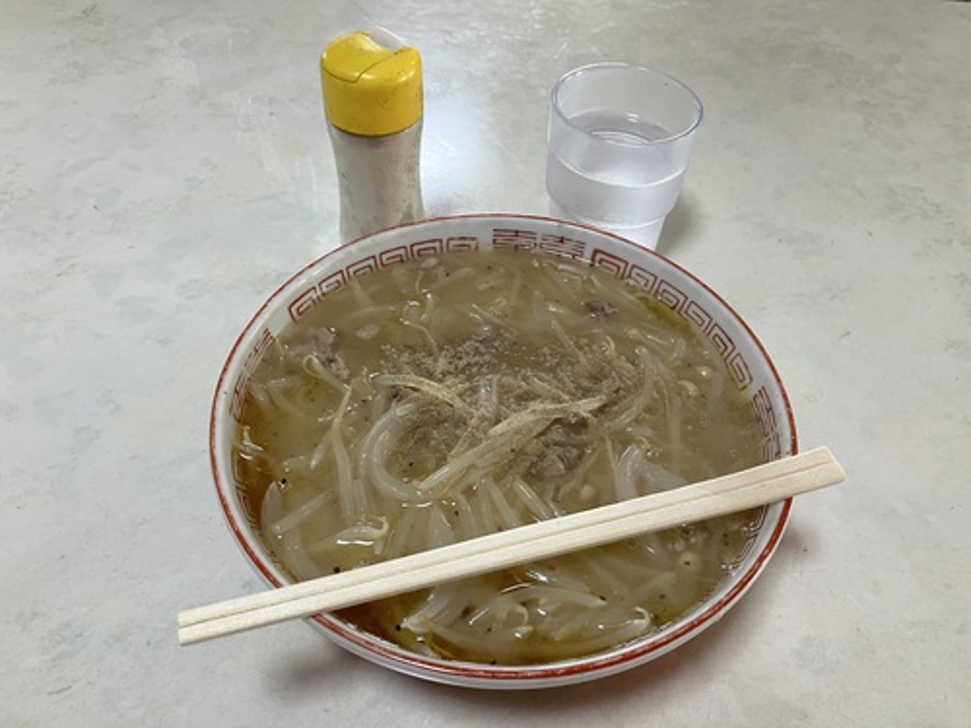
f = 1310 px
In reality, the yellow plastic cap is 0.043 metres wide.
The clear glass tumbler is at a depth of 0.570 metres.
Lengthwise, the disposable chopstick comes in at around 0.226 metres.
